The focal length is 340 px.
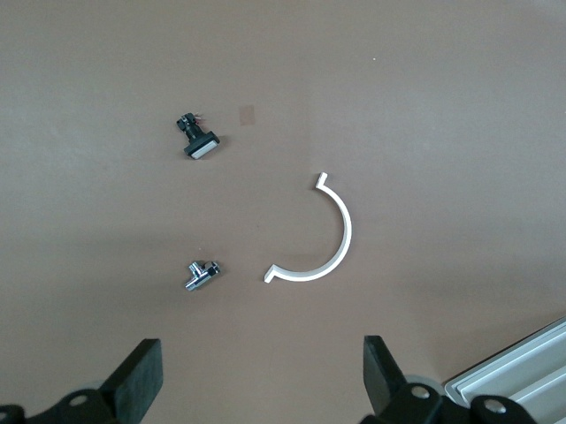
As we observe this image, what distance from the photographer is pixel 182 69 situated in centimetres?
51.9

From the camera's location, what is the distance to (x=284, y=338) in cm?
57.4

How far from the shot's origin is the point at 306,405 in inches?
23.20

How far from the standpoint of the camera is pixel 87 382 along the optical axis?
0.568 meters

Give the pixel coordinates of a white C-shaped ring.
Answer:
(348,230)

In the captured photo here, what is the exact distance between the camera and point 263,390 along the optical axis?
583 millimetres

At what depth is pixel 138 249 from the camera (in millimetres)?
548

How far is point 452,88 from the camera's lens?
1.767 feet

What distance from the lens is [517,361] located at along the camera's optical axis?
56.8cm

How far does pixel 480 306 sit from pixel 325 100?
433 mm

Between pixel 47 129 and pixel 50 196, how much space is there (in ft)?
0.339

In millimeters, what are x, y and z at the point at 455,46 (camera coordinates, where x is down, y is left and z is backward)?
(-266, -266, -531)

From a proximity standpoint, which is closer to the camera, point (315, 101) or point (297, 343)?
point (315, 101)

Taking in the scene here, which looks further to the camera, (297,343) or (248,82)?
(297,343)

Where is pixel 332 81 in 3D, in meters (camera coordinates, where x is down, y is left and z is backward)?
(-0.208, -0.073, -0.530)

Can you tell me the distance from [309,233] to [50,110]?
1.446 feet

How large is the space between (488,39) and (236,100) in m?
0.406
